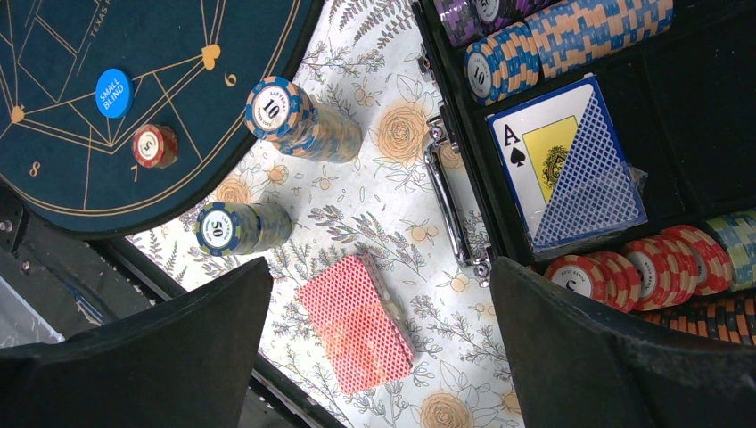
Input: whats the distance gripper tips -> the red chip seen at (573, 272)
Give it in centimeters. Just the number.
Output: 14.2
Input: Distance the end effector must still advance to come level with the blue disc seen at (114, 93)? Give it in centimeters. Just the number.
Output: 26.8
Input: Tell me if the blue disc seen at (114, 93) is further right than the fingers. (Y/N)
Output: N
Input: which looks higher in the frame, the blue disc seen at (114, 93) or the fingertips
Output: the blue disc seen at (114, 93)
